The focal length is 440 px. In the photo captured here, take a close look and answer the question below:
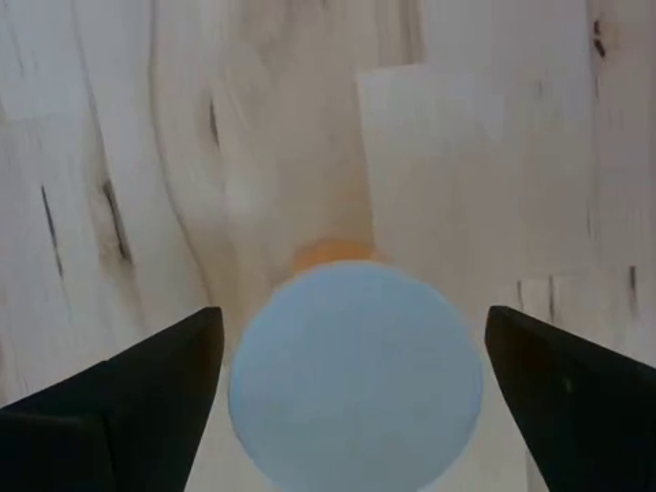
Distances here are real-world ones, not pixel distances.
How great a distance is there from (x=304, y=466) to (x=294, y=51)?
0.367 ft

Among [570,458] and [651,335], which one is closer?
[570,458]

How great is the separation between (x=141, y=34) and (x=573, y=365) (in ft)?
0.459

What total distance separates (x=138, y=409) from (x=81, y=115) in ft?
0.343

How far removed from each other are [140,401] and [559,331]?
79mm

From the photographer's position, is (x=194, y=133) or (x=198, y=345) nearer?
(x=198, y=345)

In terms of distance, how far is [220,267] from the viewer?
14.1 cm

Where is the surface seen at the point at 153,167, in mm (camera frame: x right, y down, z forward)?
(-54, -24, 136)

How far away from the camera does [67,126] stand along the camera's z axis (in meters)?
0.134

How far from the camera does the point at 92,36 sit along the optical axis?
0.131 m

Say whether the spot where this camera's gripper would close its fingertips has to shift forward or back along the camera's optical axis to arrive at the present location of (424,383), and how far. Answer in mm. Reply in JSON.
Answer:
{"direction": "back", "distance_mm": 33}

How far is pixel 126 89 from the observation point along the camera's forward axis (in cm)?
13.3

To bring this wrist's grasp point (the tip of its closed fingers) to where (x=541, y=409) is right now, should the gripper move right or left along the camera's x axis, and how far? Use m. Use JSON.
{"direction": "right", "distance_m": 0.033}

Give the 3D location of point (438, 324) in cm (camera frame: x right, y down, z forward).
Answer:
(1.9, 1.3, 7.5)

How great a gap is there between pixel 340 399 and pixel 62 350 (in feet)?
0.370

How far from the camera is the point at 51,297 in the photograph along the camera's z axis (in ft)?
0.462

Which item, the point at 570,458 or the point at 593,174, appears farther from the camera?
the point at 593,174

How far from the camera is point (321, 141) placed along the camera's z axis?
13.6cm

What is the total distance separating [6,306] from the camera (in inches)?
5.54

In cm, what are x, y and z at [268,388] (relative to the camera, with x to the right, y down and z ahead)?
(-1.0, 2.4, 7.5)

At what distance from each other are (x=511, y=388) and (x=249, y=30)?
0.119 meters

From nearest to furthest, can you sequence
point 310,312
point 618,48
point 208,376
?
1. point 310,312
2. point 208,376
3. point 618,48

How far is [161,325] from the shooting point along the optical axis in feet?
0.468

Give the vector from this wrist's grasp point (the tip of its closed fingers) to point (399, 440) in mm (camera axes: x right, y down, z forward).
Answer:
(5, 14, -32)

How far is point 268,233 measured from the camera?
13.9 centimetres

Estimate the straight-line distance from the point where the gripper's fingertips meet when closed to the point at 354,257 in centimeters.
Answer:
3.5

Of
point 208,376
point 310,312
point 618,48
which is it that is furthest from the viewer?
point 618,48
